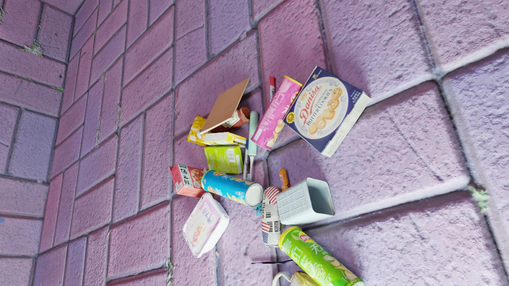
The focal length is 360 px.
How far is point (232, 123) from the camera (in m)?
1.178
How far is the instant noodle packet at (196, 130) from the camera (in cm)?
132.0
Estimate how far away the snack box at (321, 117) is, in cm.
95.1
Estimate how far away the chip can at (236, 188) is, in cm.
109.5
